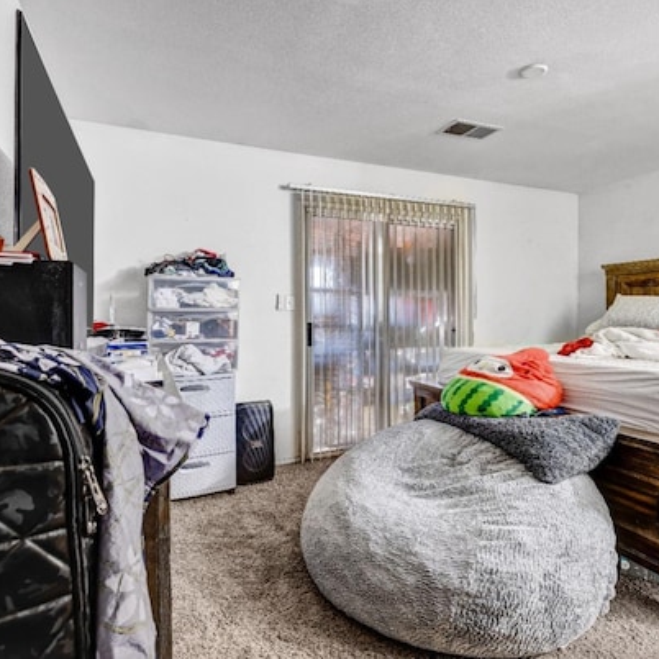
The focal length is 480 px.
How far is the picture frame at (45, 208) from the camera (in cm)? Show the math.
Opposite edges: (34, 168), (59, 261)
Real span ≈ 20.7 cm
Span in the image = √((59 - 34)² + (261 - 168)²) = 96 px
Distance = focal length · real span / span in the image = 480 · 20.7 / 96 = 103.5 cm
